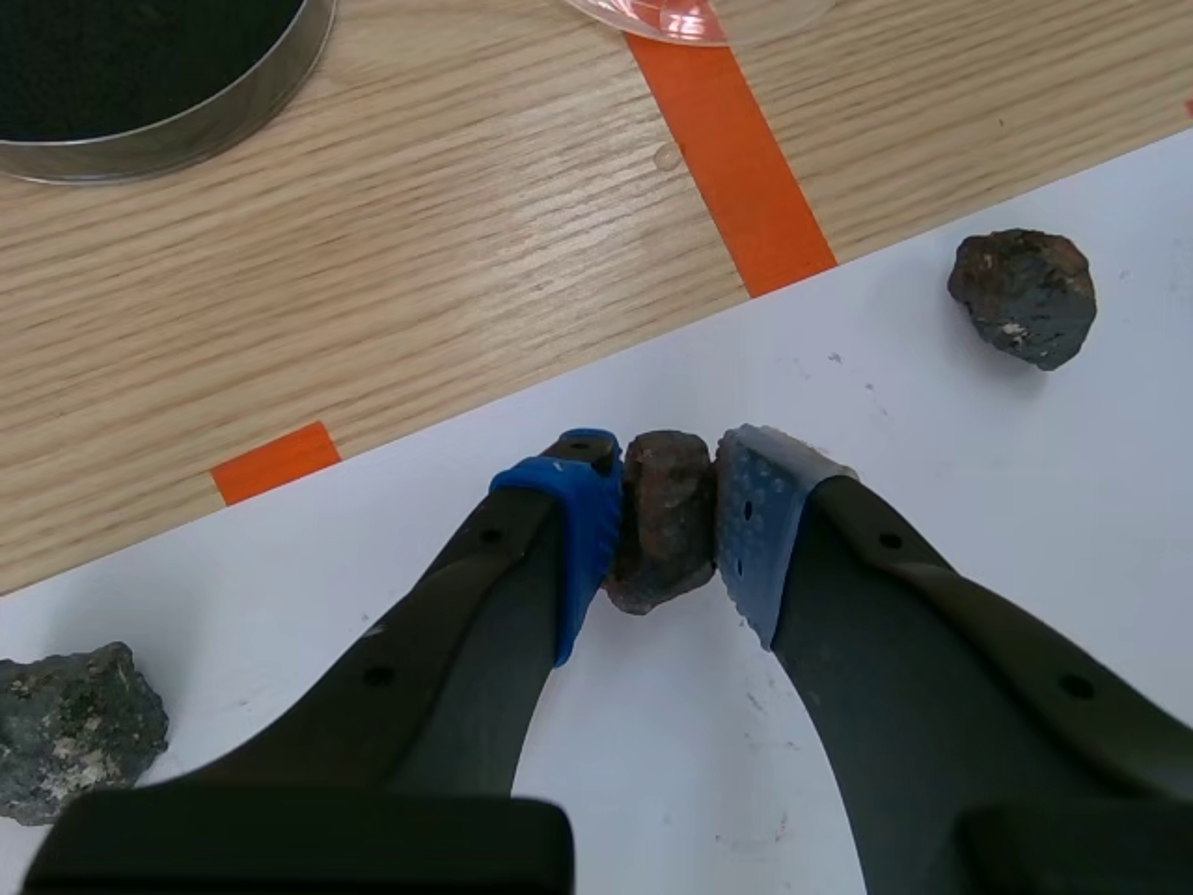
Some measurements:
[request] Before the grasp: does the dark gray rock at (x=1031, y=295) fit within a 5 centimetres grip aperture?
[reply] Yes
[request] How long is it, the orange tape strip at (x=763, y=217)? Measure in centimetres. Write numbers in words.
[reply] Five centimetres
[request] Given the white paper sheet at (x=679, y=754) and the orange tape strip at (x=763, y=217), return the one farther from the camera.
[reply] The orange tape strip
